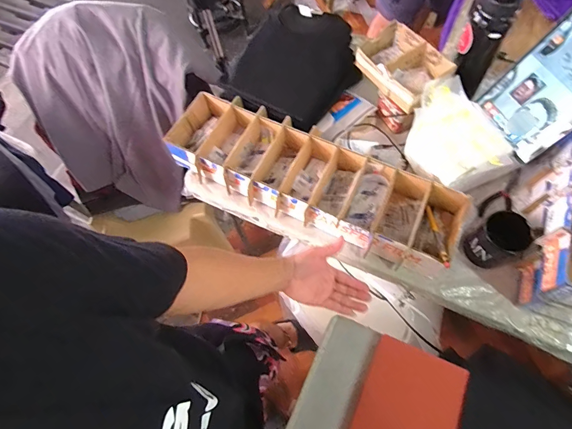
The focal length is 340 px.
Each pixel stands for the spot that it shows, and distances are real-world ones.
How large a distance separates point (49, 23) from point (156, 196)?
51.9cm

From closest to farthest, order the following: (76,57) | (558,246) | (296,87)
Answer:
(558,246) < (296,87) < (76,57)

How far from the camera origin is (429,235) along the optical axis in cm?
67.7

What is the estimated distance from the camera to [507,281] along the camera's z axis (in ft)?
2.131

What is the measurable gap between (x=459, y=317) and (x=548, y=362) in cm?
29.1

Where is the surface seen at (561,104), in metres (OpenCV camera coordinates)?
(0.476, -0.189, 0.585)

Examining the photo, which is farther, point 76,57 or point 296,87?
point 76,57

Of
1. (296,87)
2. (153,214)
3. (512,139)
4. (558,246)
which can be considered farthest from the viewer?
(153,214)

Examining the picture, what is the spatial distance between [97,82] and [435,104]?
87.4cm

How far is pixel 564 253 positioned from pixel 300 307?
625 mm

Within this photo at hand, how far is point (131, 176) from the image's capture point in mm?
1096

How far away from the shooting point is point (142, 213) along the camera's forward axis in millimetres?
1124

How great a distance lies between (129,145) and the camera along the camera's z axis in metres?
1.057

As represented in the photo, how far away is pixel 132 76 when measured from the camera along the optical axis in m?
0.957

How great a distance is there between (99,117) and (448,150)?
3.096ft

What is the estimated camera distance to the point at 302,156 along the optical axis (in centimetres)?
72.0

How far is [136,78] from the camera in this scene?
3.155 feet

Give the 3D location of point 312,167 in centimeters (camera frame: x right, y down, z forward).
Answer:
(6.1, -10.6, 77.6)

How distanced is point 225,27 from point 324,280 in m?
1.813

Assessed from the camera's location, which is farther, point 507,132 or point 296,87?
point 296,87

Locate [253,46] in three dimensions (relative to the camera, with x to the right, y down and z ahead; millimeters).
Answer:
(-75, -387, 804)

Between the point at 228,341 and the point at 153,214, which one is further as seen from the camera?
the point at 153,214

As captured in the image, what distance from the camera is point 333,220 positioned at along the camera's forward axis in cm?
65.7
